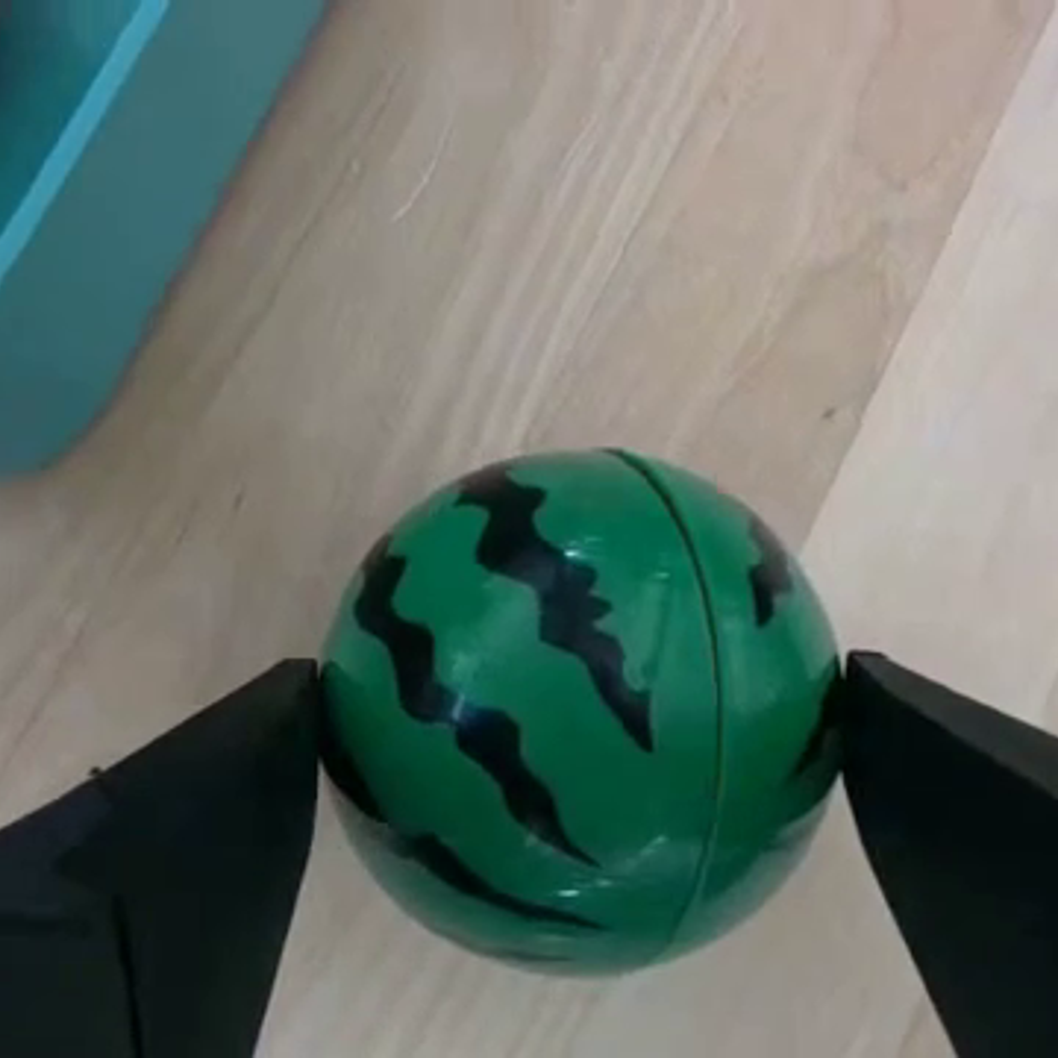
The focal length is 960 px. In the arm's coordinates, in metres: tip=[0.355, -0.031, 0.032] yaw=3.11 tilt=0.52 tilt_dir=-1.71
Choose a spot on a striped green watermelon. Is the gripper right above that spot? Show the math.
Striped green watermelon: pixel (577, 706)
Spot straight below the gripper: (579, 695)
Error right in the picture ≈ -0.003 m
Error up in the picture ≈ -0.001 m
Picture right, in the arm's axes = (cos(yaw), sin(yaw)) = (cos(3.11), sin(3.11)) = (-1.000, 0.032)
Picture up, in the arm's axes = (-sin(yaw), cos(yaw)) = (-0.032, -1.000)
Move = error right × picture right + error up × picture up = -0.003 × (-1.000, 0.032) + (-0.001) × (-0.032, -1.000) = (0.003, 0.001) m
Goal = tip + move = (0.355, -0.031) + (0.003, 0.001) = (0.358, -0.030) m
Distance to move = √(0.003² + 0.001²) = 0.003 m
Lined up (within 0.02 m)? 0.003 < 0.02, so yes
